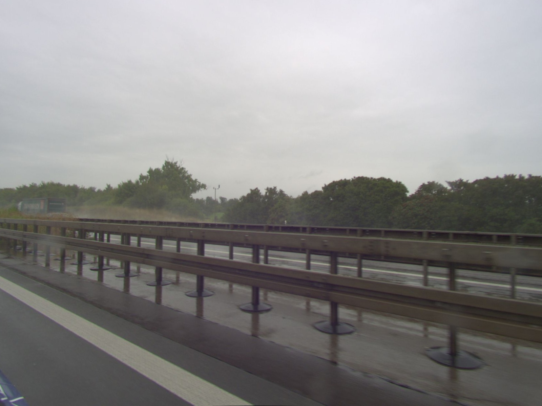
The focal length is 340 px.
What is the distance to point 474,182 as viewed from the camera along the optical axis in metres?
26.6

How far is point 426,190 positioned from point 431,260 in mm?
27144

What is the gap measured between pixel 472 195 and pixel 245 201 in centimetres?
2228

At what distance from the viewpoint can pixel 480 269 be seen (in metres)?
3.17

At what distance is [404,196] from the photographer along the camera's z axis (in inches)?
1139

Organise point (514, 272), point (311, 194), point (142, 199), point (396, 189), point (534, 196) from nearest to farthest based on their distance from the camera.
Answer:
point (514, 272), point (534, 196), point (396, 189), point (311, 194), point (142, 199)

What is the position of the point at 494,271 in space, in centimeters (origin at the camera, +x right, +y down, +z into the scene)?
(199, 60, 311)

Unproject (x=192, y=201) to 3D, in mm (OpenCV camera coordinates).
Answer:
(-15982, -280, 68074)

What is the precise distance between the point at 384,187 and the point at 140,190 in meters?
51.1

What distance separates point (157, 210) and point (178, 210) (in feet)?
24.3

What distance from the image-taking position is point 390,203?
2810 cm

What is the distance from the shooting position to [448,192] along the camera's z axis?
27.4m

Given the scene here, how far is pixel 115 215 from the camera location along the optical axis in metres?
60.4

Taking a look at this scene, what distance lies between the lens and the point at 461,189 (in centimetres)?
2649

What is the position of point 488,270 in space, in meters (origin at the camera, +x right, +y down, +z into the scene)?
(1.98, 0.60, 3.17)

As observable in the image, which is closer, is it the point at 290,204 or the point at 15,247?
the point at 15,247

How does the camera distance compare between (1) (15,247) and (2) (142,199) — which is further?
(2) (142,199)

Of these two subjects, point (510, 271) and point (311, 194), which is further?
point (311, 194)

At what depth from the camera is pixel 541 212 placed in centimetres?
2197

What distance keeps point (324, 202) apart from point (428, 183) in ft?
28.9

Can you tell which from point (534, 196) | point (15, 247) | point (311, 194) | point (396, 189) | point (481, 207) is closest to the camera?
point (15, 247)

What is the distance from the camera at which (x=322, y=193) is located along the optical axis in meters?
32.2

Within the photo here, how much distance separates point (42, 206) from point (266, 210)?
35.3 meters
